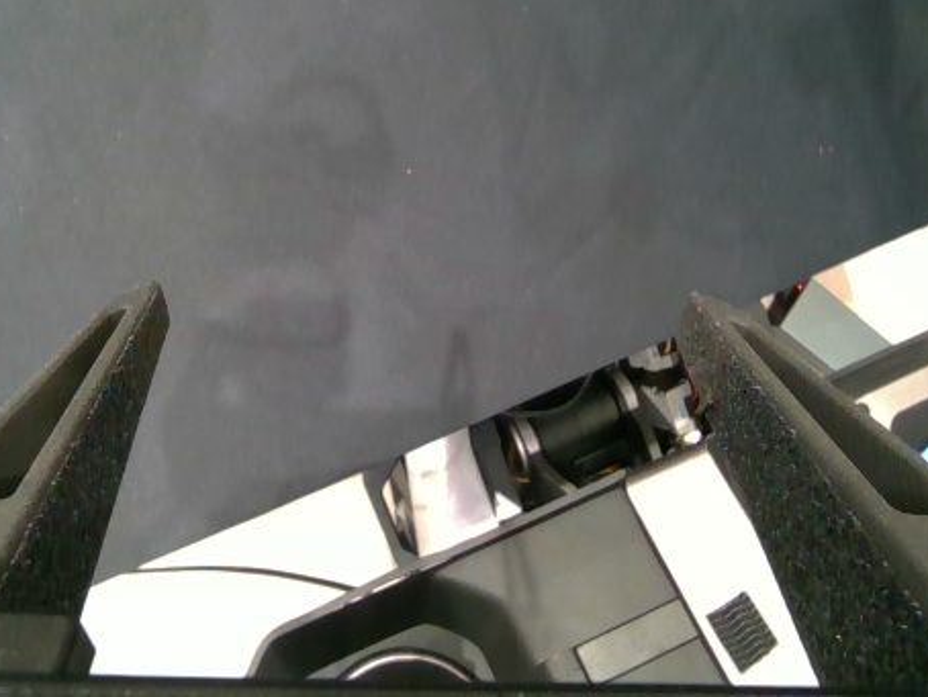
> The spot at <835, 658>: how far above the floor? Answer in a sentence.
Its height is 0.210 m.
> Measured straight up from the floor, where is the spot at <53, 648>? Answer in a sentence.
It's 0.216 m up.
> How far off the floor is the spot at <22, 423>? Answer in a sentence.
It's 0.187 m up.
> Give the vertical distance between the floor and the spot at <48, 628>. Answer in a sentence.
Its height is 0.215 m.
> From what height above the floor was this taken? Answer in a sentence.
The camera is at 0.279 m.
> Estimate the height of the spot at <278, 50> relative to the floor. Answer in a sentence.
It's 0.000 m up.
